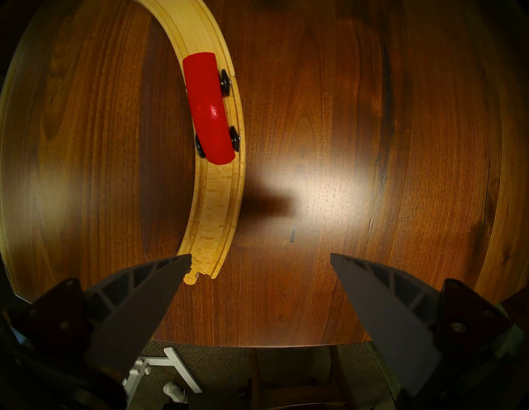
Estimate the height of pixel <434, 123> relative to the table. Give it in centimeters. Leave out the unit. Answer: 0.0
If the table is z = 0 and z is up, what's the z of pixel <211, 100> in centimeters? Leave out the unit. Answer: 4.4
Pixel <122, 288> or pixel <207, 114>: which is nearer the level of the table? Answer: pixel <207, 114>
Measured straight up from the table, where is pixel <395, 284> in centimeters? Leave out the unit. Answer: 11.4
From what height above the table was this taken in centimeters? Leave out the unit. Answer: 17.5
